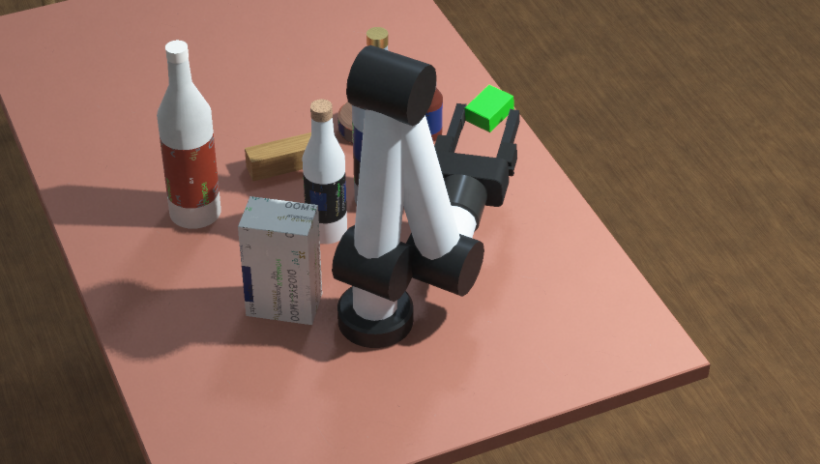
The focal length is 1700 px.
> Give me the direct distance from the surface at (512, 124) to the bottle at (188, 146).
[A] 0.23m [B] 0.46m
[B] 0.46m
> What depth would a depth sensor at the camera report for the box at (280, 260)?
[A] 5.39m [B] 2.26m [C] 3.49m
[B] 2.26m
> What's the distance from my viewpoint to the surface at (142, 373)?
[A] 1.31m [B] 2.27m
[B] 2.27m
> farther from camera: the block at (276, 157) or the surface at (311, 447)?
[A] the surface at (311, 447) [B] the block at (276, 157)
[B] the block at (276, 157)
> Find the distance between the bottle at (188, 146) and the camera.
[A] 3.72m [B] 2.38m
[B] 2.38m
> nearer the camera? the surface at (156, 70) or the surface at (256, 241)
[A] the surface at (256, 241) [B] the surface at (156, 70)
[A] the surface at (256, 241)
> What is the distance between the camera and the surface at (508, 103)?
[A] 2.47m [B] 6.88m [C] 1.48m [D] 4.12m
[A] 2.47m
